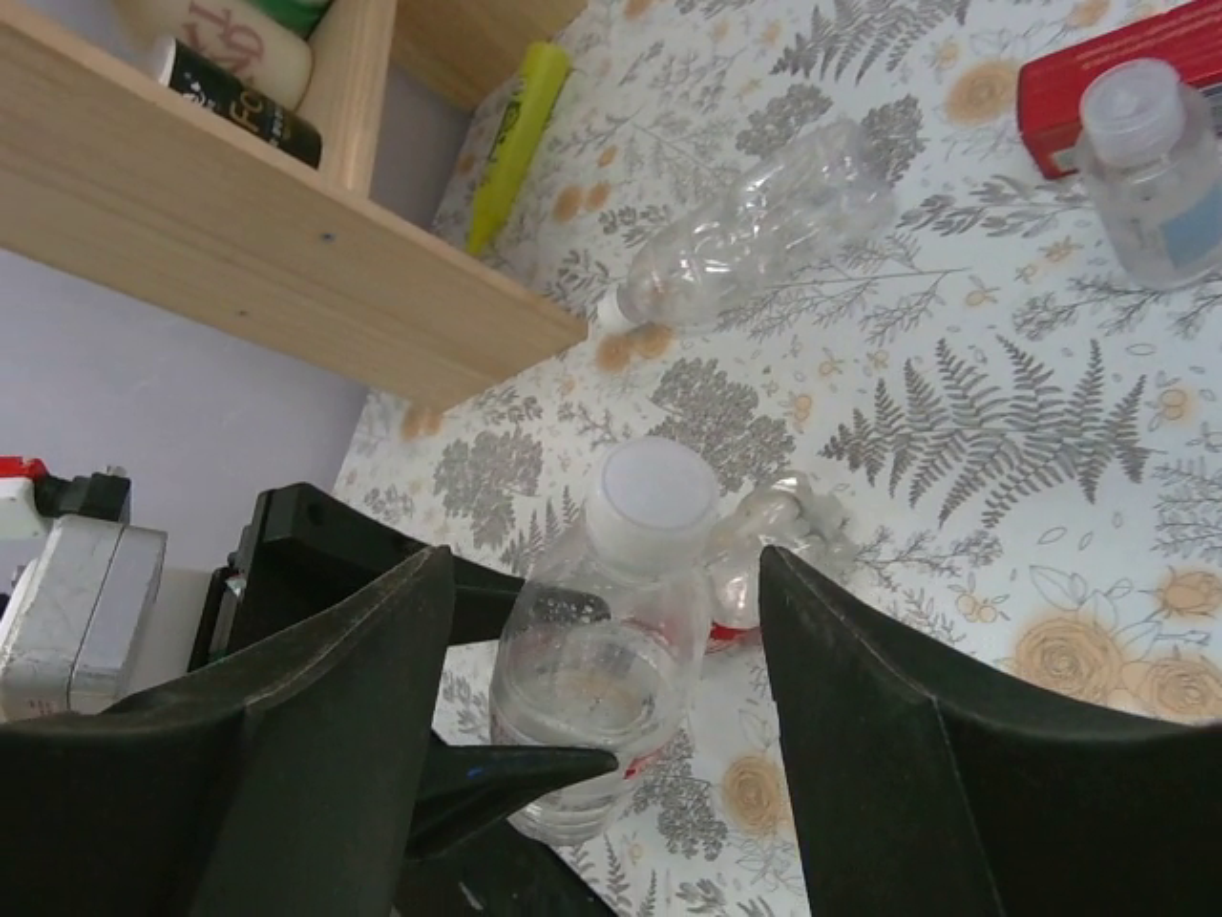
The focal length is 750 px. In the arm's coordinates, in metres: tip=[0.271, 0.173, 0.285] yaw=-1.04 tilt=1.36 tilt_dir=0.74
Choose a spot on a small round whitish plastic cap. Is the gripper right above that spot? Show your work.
Small round whitish plastic cap: pixel (1135, 115)
Spot straight below the gripper: (1018, 687)
Offset right in the picture ≈ 0.104 m
Offset up in the picture ≈ 0.170 m
Picture right, in the arm's axes = (cos(yaw), sin(yaw)) = (cos(-1.04), sin(-1.04)) = (0.506, -0.862)
Picture up, in the arm's axes = (-sin(yaw), cos(yaw)) = (0.862, 0.506)
Move = offset right × picture right + offset up × picture up = 0.104 × (0.506, -0.862) + 0.170 × (0.862, 0.506) = (0.199, -0.004) m
New position = tip + move = (0.271, 0.173) + (0.199, -0.004) = (0.470, 0.169) m
Distance to move = √(0.199² + (-0.004)²) = 0.199 m
Lined up (within 0.02 m)? 0.199 ≥ 0.02, so no
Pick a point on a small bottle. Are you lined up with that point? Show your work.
Small bottle: pixel (1148, 157)
Spot straight below the gripper: (1018, 687)
Offset right in the picture ≈ 0.104 m
Offset up in the picture ≈ 0.163 m
Picture right, in the arm's axes = (cos(yaw), sin(yaw)) = (cos(-1.04), sin(-1.04)) = (0.506, -0.862)
Picture up, in the arm's axes = (-sin(yaw), cos(yaw)) = (0.862, 0.506)
Move = offset right × picture right + offset up × picture up = 0.104 × (0.506, -0.862) + 0.163 × (0.862, 0.506) = (0.193, -0.007) m
New position = tip + move = (0.271, 0.173) + (0.193, -0.007) = (0.464, 0.166) m
Distance to move = √(0.193² + (-0.007)²) = 0.193 m
Lined up (within 0.02 m)? 0.193 ≥ 0.02, so no
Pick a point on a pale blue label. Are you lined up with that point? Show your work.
Pale blue label: pixel (1190, 234)
Spot straight below the gripper: (1018, 687)
Offset right in the picture ≈ 0.108 m
Offset up in the picture ≈ 0.159 m
Picture right, in the arm's axes = (cos(yaw), sin(yaw)) = (cos(-1.04), sin(-1.04)) = (0.506, -0.862)
Picture up, in the arm's axes = (-sin(yaw), cos(yaw)) = (0.862, 0.506)
Move = offset right × picture right + offset up × picture up = 0.108 × (0.506, -0.862) + 0.159 × (0.862, 0.506) = (0.192, -0.013) m
New position = tip + move = (0.271, 0.173) + (0.192, -0.013) = (0.463, 0.160) m
Distance to move = √(0.192² + (-0.013)²) = 0.192 m
Lined up (within 0.02 m)? 0.192 ≥ 0.02, so no
